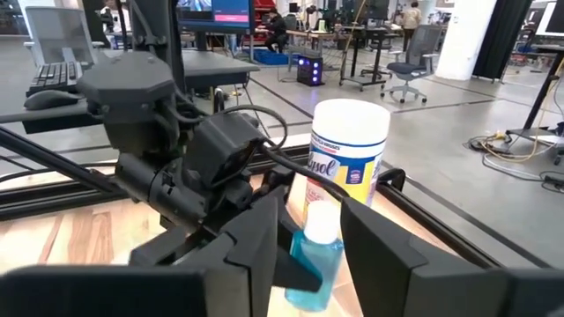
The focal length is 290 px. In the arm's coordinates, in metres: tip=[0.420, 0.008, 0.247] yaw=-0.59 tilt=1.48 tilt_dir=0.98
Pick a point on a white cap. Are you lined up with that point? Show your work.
White cap: at (323, 212)
Going straight down, the gripper lands: below the image
Gap right in the image ≈ 0.019 m
Gap up in the image ≈ 0.072 m
Image right, in the arm's axes = (cos(yaw), sin(yaw)) = (cos(-0.59), sin(-0.59)) = (0.831, -0.556)
Image up, in the arm's axes = (-sin(yaw), cos(yaw)) = (0.556, 0.831)
Move = gap right × image right + gap up × image up = 0.019 × (0.831, -0.556) + 0.072 × (0.556, 0.831) = (0.056, 0.049) m
Target = tip + move = (0.420, 0.008) + (0.056, 0.049) = (0.476, 0.057) m
Distance to move = √(0.056² + 0.049²) = 0.074 m
Lined up (within 0.02 m)? 0.074 ≥ 0.02, so no
